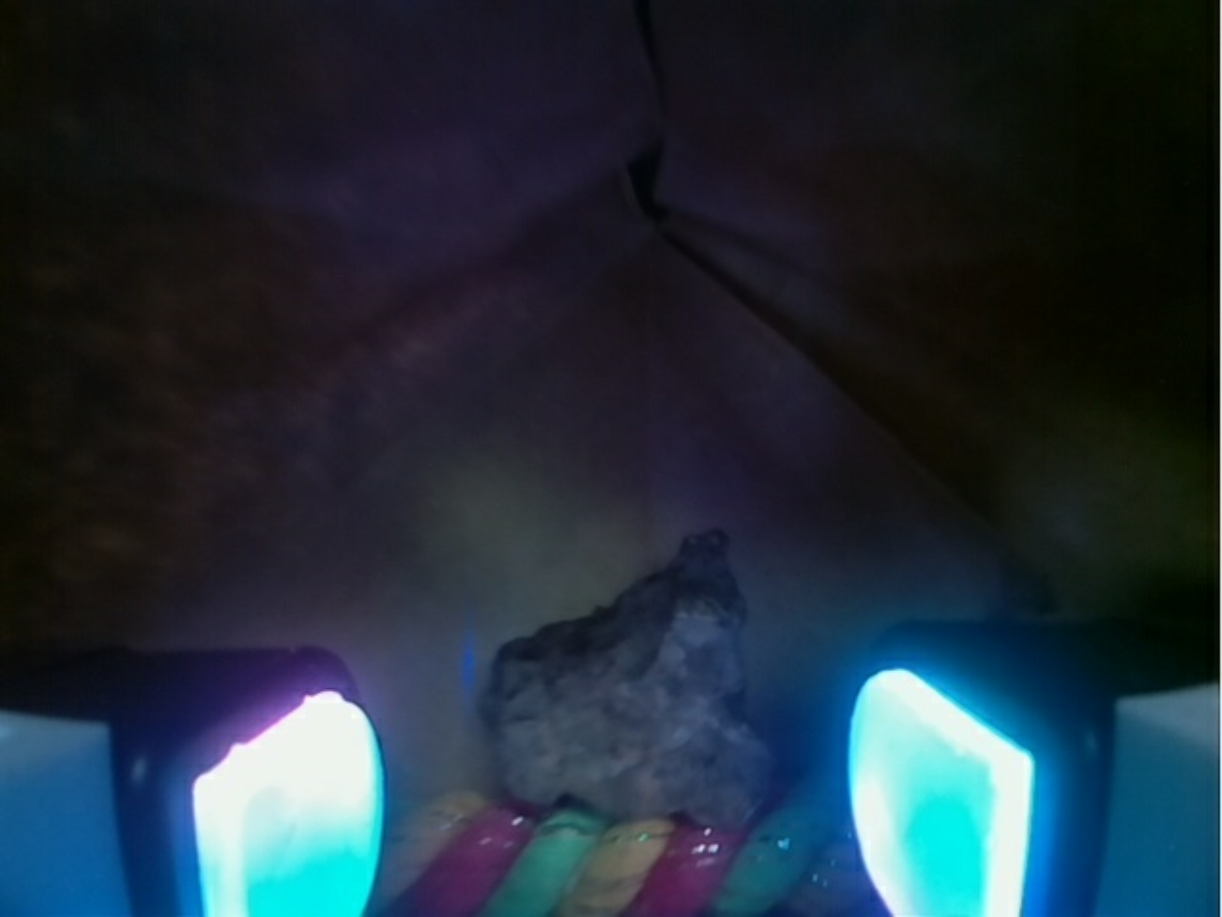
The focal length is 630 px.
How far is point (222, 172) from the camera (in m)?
0.072
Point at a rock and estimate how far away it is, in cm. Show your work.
Position in the image: (613, 707)
Edge pixels: (484, 718), (740, 675)
Size in the image = sqrt((740 - 484)^2 + (718 - 675)^2) = 260 px
Actual size: about 3.3 cm
Depth = focal length * actual size / size in the image = 630 * 3.3 / 260 = 8.0 cm
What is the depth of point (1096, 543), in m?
0.097
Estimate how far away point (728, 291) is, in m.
0.117
